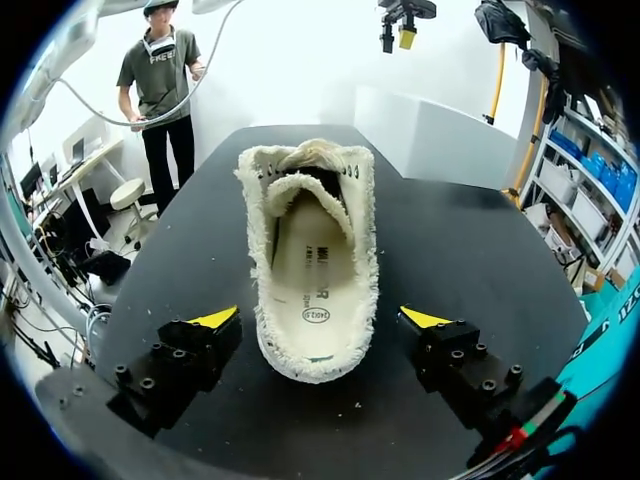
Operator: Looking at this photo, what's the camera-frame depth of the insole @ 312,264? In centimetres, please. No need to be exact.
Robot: Maybe 16 centimetres.
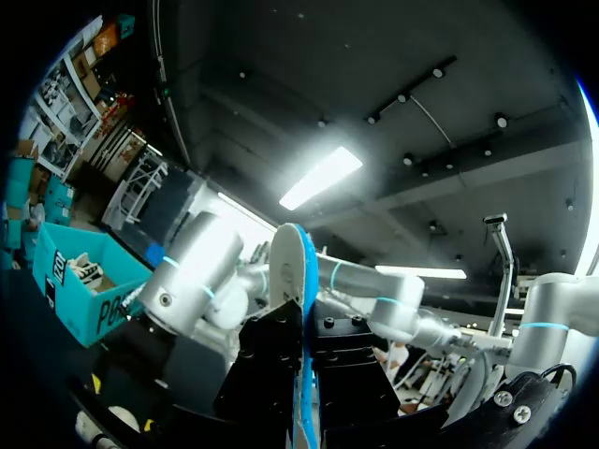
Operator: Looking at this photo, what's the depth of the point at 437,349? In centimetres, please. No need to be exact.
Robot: Maybe 48 centimetres.
